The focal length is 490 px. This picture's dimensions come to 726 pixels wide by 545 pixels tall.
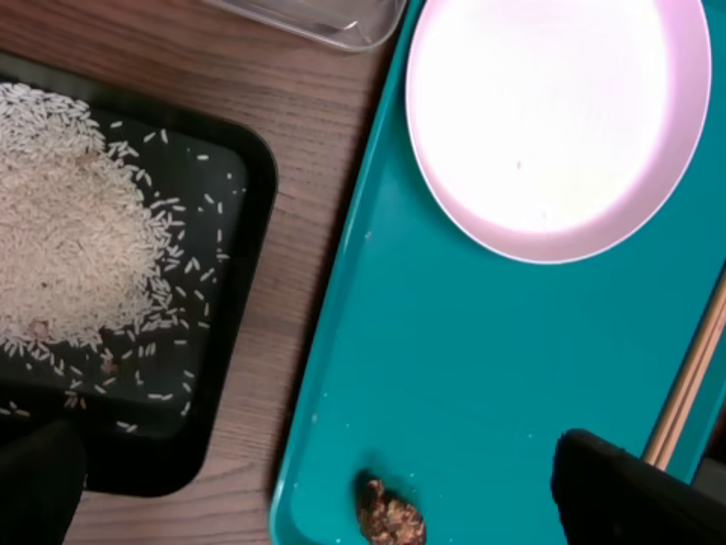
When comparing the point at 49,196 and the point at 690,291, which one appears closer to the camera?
the point at 49,196

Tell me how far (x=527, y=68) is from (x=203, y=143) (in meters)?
0.185

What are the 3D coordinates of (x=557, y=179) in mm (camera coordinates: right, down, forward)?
(115, -56, 304)

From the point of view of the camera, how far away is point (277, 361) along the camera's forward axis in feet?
0.924

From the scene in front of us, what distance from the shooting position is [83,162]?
0.227 m

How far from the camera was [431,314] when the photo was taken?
0.987ft

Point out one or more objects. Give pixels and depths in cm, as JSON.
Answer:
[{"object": "white plate", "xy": [558, 123], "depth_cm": 29.8}, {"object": "rice", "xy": [17, 227], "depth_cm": 22.2}, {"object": "brown scrap", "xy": [390, 513], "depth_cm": 29.3}]

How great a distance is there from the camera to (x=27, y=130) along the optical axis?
0.712 ft

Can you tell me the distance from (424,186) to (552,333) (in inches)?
5.24

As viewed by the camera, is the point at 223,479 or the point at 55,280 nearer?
the point at 55,280

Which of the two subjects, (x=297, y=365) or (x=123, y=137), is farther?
(x=297, y=365)

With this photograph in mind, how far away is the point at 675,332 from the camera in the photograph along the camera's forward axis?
1.181ft

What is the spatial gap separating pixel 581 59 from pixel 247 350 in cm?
25.5

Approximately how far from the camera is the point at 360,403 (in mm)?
299

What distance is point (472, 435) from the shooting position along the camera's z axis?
0.328 m

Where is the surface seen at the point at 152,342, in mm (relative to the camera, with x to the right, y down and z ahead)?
(-113, 38, 255)

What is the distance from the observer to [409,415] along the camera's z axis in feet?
1.019

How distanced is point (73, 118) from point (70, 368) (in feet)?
0.416
